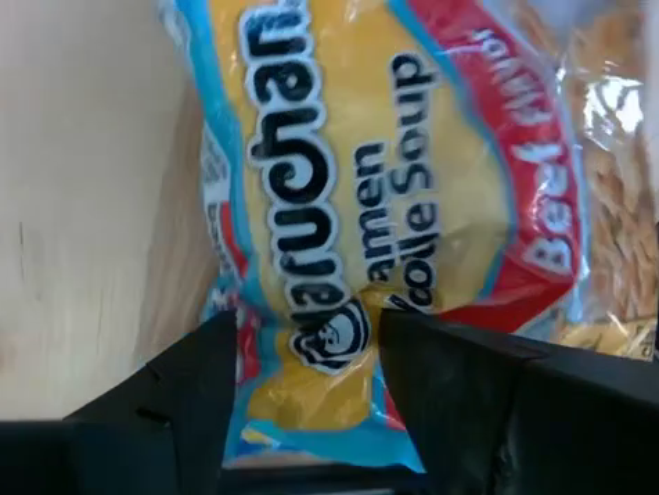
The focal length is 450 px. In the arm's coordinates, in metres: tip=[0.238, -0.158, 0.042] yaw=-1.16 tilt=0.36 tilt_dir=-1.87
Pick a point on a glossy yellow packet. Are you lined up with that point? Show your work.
Glossy yellow packet: at (374, 208)
Going straight down, the gripper lands at: (307, 332)
Error right in the picture ≈ 0.014 m
Error up in the picture ≈ 0.031 m
Picture right, in the arm's axes = (cos(yaw), sin(yaw)) = (cos(-1.16), sin(-1.16)) = (0.399, -0.917)
Picture up, in the arm's axes = (-sin(yaw), cos(yaw)) = (0.917, 0.399)
Move = error right * picture right + error up * picture up = 0.014 * (0.399, -0.917) + 0.031 * (0.917, 0.399) = (0.034, 0.000) m
New position = tip + move = (0.238, -0.158) + (0.034, 0.000) = (0.272, -0.158) m
Distance to move = sqrt(0.034^2 + 0.000^2) = 0.034 m
Lined up (within 0.02 m)? 0.034 >= 0.02, so no
